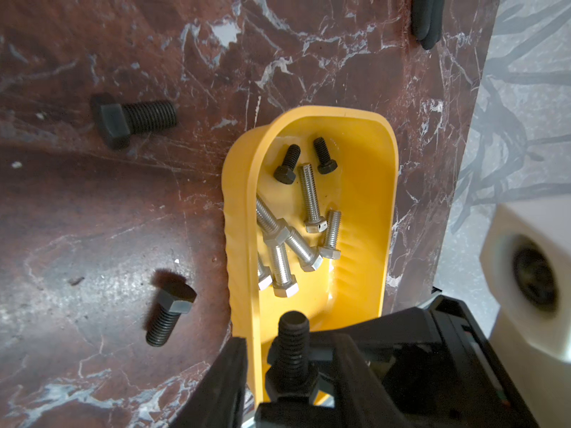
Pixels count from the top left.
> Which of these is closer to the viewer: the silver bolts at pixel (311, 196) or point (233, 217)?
Closer: point (233, 217)
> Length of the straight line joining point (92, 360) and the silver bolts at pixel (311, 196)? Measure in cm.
Best guess: 20.1 centimetres.
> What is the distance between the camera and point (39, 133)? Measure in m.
It's about 0.124 metres away.
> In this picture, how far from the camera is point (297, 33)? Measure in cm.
Maybe 20.5 centimetres.
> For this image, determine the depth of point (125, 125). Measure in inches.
It's roughly 5.0 inches from the lens.
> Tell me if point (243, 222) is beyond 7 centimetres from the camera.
Yes
